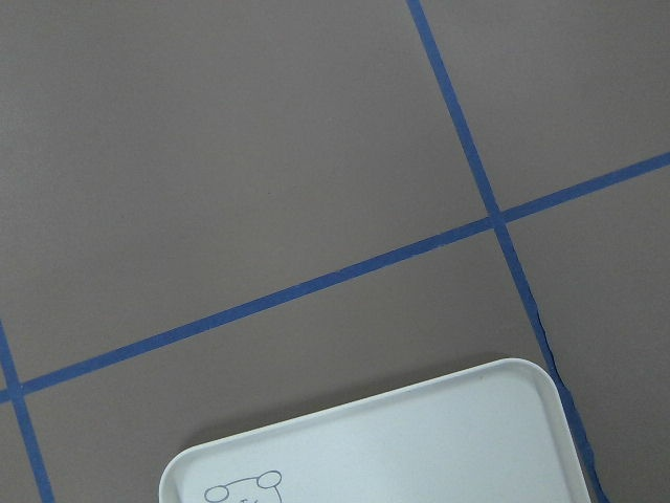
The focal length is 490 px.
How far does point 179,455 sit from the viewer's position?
364 mm

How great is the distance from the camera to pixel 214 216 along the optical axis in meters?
0.389

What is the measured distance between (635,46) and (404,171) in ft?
0.716

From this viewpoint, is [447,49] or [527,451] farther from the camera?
[447,49]

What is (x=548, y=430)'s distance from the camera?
1.222 ft

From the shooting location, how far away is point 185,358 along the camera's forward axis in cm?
38.0

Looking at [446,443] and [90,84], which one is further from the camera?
[90,84]

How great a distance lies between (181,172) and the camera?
392mm

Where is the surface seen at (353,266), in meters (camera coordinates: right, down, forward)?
(0.014, 0.010, 0.386)

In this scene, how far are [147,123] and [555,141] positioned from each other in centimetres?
33.1

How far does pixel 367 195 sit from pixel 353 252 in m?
0.047

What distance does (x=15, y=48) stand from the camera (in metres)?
0.401

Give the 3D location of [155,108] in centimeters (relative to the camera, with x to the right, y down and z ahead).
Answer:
(-14.7, -11.9, 39.6)

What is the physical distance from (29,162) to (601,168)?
0.461 m

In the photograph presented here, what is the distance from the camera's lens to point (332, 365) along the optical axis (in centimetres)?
37.9

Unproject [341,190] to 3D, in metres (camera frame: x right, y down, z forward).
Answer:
(0.005, -0.051, 0.390)

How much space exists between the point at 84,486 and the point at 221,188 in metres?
0.254

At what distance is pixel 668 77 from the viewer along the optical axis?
39.6 centimetres

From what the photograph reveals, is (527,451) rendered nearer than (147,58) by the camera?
Yes

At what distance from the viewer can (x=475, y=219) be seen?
1.273 ft

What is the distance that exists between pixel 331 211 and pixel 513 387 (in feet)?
0.645
